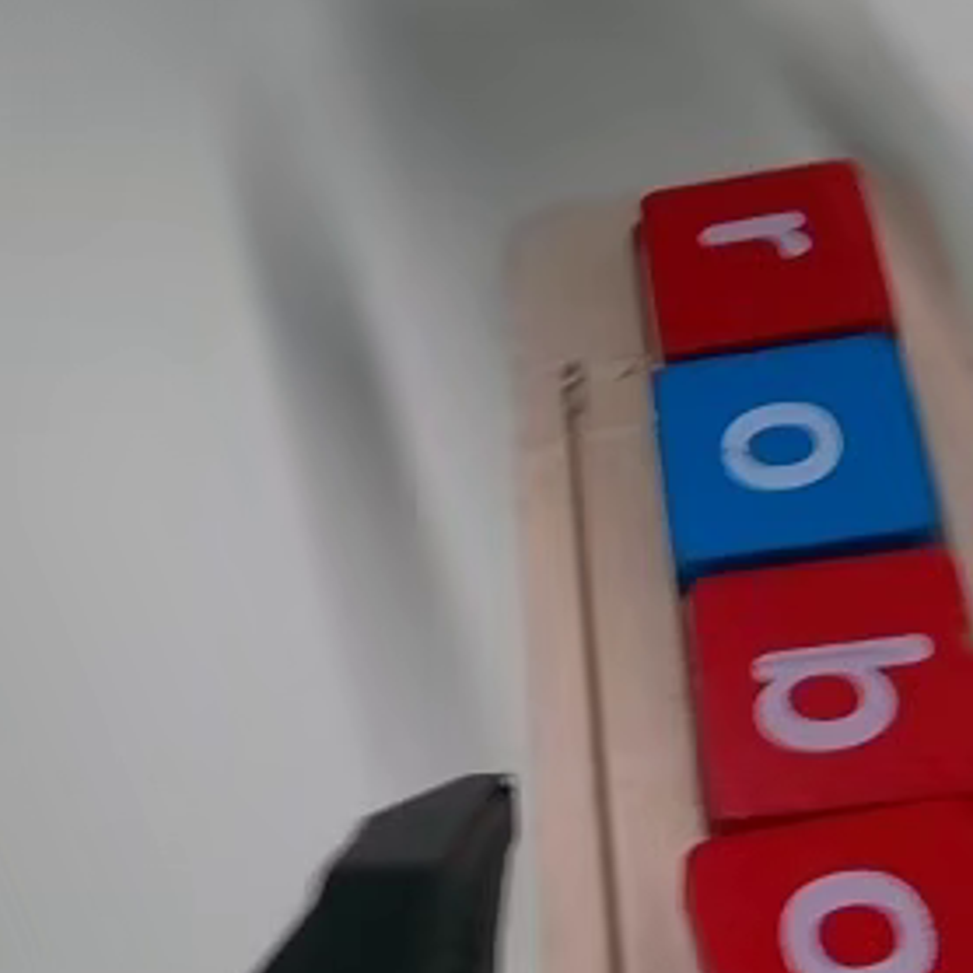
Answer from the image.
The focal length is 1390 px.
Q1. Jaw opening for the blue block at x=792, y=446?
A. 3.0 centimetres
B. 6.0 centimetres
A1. A

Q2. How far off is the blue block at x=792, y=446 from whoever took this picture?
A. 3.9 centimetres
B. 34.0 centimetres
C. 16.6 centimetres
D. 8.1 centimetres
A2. C

